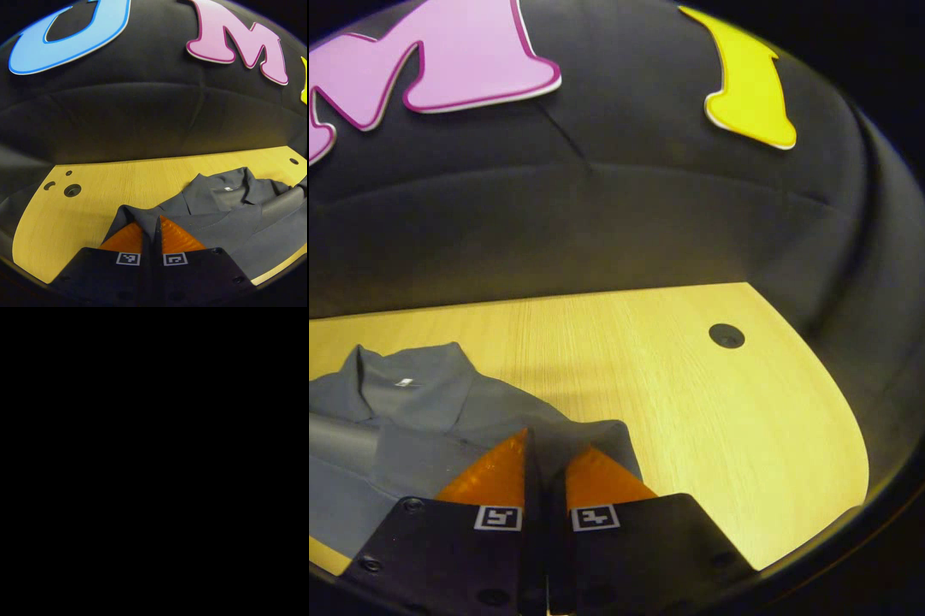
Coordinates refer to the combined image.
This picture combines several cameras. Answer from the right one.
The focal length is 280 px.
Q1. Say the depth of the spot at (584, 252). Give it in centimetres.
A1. 36.3cm

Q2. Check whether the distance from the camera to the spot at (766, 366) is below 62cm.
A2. yes

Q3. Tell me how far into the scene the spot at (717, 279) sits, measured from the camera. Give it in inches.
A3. 18.8in

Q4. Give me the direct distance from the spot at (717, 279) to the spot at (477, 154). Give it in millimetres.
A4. 429mm

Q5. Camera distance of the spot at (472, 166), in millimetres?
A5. 221mm

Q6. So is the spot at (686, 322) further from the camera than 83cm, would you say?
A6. no

